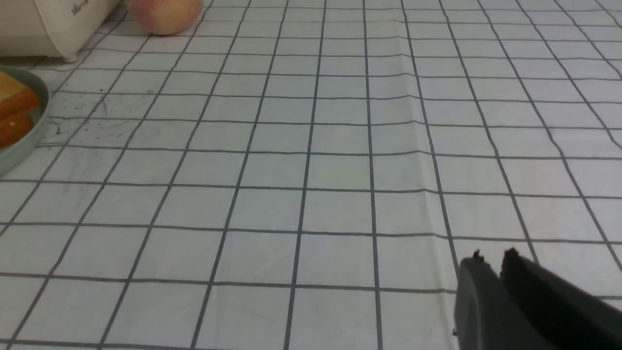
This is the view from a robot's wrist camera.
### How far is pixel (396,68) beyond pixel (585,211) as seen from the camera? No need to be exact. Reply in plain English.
My estimate is 5 inches.

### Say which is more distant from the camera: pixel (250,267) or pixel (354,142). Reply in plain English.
It's pixel (354,142).

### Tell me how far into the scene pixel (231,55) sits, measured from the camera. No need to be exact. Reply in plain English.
It's 18 inches away.

